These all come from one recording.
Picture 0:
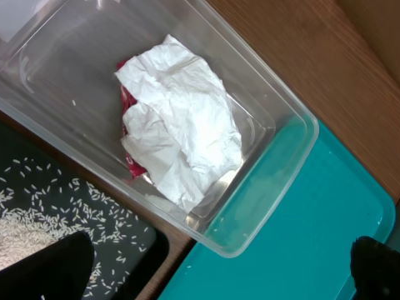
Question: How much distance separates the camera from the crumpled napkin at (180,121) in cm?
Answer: 30.4

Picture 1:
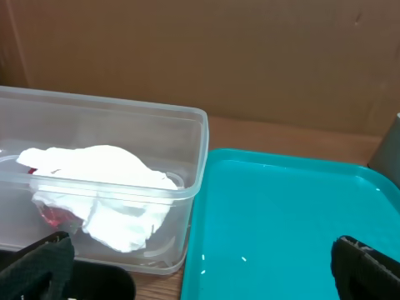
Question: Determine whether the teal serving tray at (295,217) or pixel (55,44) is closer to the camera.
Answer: teal serving tray at (295,217)

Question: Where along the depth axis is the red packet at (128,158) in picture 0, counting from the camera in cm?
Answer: 30.3

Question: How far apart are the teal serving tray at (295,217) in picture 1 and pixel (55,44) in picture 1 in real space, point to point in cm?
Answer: 60.2

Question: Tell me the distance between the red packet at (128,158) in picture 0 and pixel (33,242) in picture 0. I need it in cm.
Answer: 14.4

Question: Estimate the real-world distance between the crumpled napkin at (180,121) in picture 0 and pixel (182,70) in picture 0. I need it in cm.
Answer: 5.9

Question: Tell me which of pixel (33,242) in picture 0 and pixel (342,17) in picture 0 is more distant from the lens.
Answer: pixel (342,17) in picture 0

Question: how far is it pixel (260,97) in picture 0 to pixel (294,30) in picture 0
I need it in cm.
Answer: 13.3

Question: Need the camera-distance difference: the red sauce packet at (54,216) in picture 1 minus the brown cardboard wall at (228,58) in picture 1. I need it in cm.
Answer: -31.1

